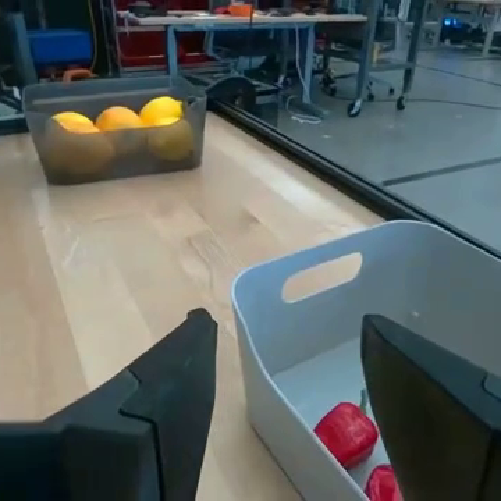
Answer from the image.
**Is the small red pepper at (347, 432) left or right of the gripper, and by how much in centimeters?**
Right: 3.3cm.

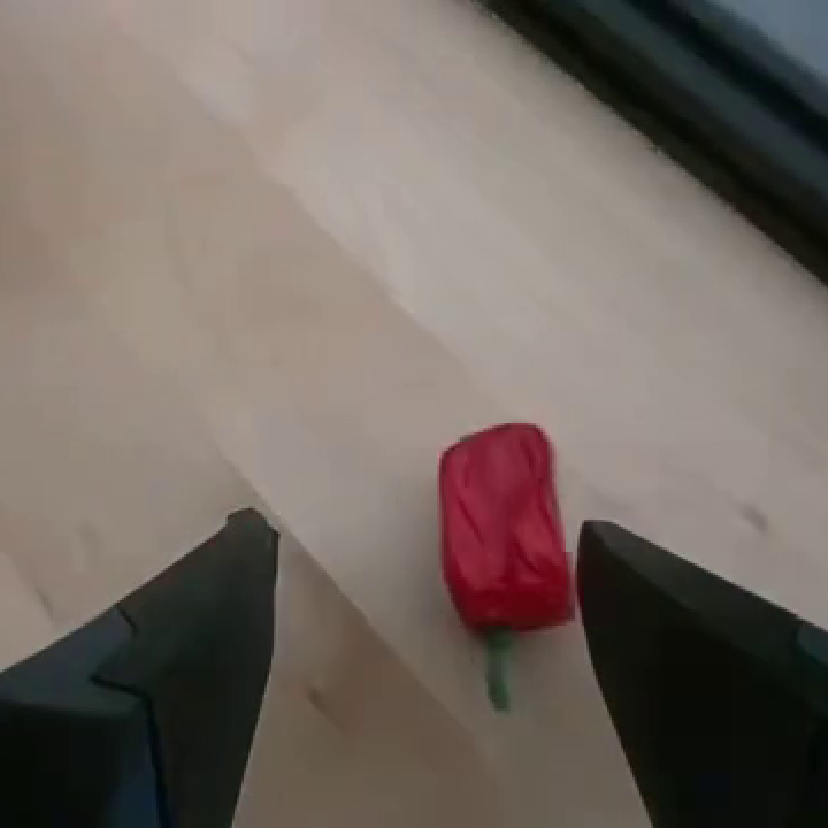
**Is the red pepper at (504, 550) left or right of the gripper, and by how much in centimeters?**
Right: 1.2cm.

